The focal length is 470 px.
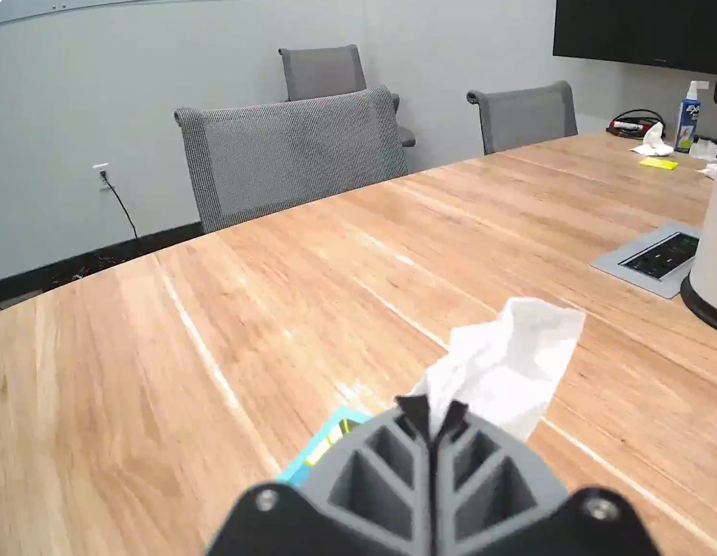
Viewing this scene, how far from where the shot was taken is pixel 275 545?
0.231 feet

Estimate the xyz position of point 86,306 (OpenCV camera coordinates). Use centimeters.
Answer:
(-35.1, 3.6, 60.7)

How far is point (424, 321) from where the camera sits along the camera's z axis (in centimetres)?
50.8

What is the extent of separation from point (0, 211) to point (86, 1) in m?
1.007

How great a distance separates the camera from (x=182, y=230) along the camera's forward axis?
2552 mm

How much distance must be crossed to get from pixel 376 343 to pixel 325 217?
373 mm

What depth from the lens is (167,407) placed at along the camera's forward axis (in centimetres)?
42.7

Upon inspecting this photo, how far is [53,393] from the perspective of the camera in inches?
18.05

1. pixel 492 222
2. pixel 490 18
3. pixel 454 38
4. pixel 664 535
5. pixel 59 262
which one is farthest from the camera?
pixel 59 262

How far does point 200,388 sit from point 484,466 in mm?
403

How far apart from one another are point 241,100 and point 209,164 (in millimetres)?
1744

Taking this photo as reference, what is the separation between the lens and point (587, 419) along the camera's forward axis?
0.358 metres

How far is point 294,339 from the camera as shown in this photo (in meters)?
0.503

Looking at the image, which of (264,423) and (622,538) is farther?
(264,423)

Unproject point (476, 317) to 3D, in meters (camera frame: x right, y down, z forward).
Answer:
(0.128, 0.044, 0.505)

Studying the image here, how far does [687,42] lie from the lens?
1.065 m

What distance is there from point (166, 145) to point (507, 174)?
1929 millimetres

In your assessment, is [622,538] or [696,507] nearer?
[622,538]

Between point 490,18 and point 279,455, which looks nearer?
point 279,455

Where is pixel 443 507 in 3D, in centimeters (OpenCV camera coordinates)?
(1.5, 4.2, 8.1)

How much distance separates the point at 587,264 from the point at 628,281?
6.3cm

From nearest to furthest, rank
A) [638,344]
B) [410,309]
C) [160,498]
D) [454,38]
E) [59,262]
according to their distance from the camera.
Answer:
[160,498]
[638,344]
[410,309]
[454,38]
[59,262]

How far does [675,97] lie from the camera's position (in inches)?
49.09
